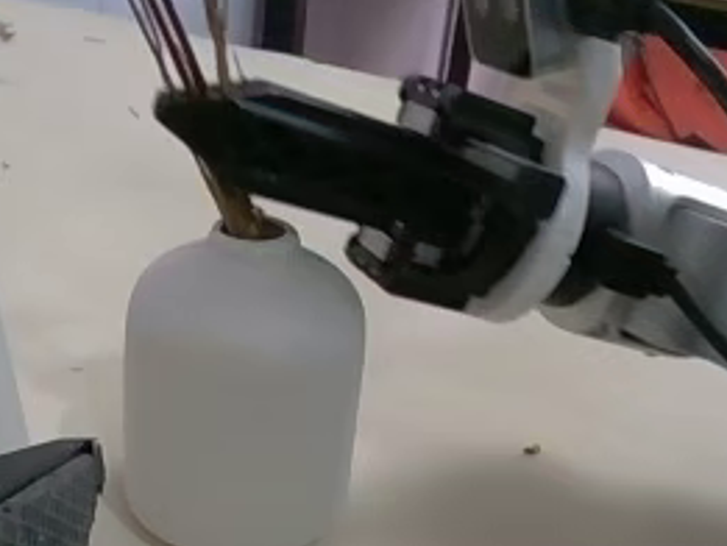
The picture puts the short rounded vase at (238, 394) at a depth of three hundred seven millimetres.
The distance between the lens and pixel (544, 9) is three hundred six millimetres.
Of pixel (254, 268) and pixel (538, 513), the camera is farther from pixel (538, 513).
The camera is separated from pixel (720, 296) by three hundred thirty-seven millimetres.
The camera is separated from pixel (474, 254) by three hundred nineteen millimetres.
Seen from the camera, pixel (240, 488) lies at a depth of three hundred eighteen millimetres.
